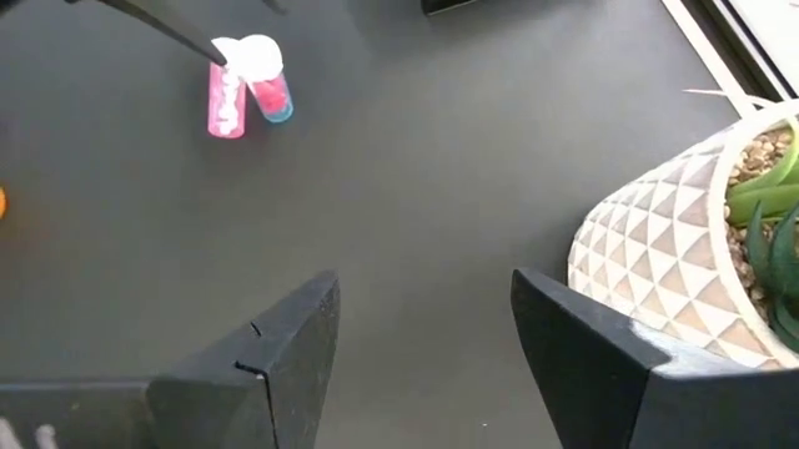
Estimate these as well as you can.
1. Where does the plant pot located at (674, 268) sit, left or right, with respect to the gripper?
Right.
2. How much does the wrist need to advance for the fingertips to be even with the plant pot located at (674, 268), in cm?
5.8cm.
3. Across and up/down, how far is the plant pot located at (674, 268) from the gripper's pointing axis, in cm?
10.7cm right, 2.2cm down.
